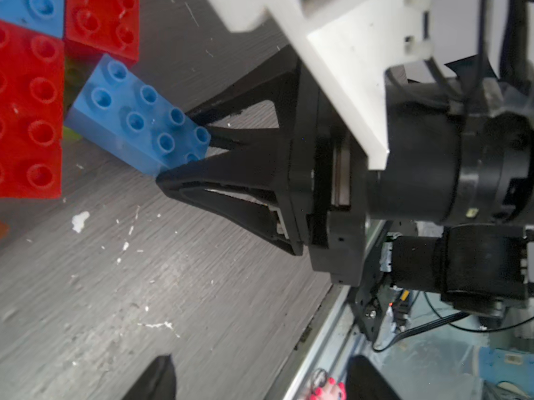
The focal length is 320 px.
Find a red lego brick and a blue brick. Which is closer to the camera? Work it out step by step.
Red lego brick: at (12, 91), depth ≈ 11.5 cm
Blue brick: at (122, 116), depth ≈ 14.2 cm
Depths: 11.5 < 14.2
Closer: red lego brick
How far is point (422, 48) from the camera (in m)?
0.101
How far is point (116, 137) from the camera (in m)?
0.140
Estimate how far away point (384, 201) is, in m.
0.126
